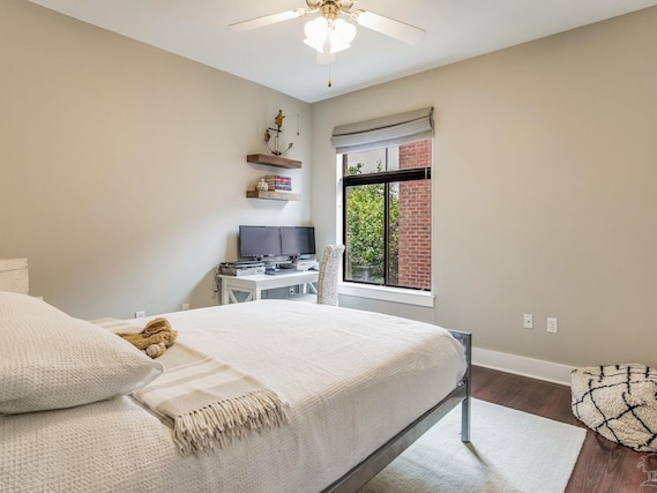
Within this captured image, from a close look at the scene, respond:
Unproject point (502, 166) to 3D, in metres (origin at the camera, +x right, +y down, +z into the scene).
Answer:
(1.39, -0.64, 3.10)

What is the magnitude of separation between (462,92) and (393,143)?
0.75 m

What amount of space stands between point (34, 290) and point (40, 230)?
0.40 meters

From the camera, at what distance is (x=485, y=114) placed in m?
3.18

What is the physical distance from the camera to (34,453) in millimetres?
744

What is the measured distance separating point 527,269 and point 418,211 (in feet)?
3.70

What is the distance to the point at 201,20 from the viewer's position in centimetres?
269

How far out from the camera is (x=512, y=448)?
1.99 metres

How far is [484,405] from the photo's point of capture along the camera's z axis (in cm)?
250

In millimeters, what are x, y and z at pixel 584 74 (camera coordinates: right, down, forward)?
(1799, -1208, 2722)

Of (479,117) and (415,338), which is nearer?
(415,338)

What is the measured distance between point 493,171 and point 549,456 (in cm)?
207

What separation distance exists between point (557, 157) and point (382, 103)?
1691mm

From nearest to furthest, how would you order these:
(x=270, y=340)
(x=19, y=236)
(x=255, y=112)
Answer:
(x=270, y=340)
(x=19, y=236)
(x=255, y=112)

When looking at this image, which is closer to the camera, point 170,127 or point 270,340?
point 270,340

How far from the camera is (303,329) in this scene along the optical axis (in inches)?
71.7

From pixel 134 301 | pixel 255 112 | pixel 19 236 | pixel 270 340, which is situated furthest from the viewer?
pixel 255 112

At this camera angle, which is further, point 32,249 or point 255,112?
point 255,112

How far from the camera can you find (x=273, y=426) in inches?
39.9

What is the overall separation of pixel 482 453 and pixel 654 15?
9.44 ft

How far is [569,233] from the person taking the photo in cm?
280

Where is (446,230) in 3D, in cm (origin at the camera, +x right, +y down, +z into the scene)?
(104, -14, 343)

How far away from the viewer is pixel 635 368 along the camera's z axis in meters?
2.42
